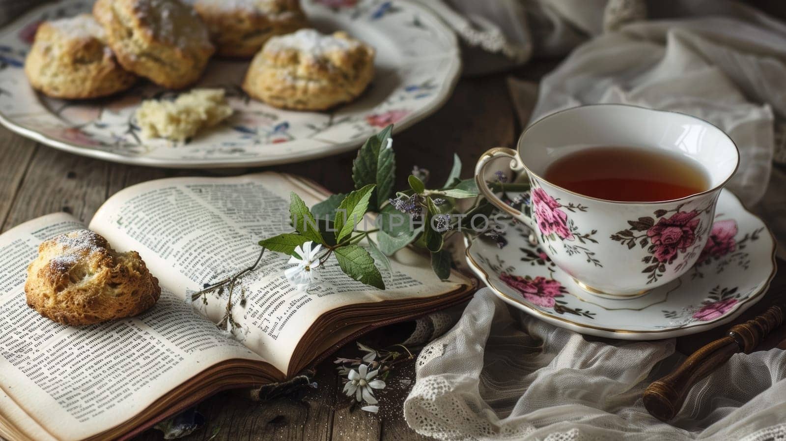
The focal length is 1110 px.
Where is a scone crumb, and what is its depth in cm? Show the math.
Location: (182, 114)
Edges: (137, 123), (228, 104)
Apparent size = sqrt((228 - 137)^2 + (123 - 104)^2) = 93 px
Physical size: about 5.6 cm
Distance = focal length * physical size / apparent size = 1110 * 5.6 / 93 = 66.8 cm
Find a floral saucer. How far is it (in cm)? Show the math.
Location: (648, 313)
Edges: (488, 284), (773, 275)
Apparent size = sqrt((773 - 488)^2 + (284 - 275)^2) = 285 px
Physical size: about 13.8 cm
Distance = focal length * physical size / apparent size = 1110 * 13.8 / 285 = 53.7 cm
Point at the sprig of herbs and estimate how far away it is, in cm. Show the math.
Location: (391, 212)
Edges: (259, 243), (528, 189)
Apparent size = sqrt((528 - 259)^2 + (243 - 189)^2) = 274 px
Physical size: about 13.3 cm
Distance = focal length * physical size / apparent size = 1110 * 13.3 / 274 = 53.9 cm
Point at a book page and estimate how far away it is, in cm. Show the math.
Location: (229, 245)
Edges: (106, 204), (452, 289)
Apparent size = sqrt((452 - 106)^2 + (289 - 204)^2) = 356 px
Physical size: about 17.7 cm
Distance = focal length * physical size / apparent size = 1110 * 17.7 / 356 = 55.2 cm
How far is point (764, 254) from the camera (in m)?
0.538
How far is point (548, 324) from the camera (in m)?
0.519
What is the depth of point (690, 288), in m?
0.537
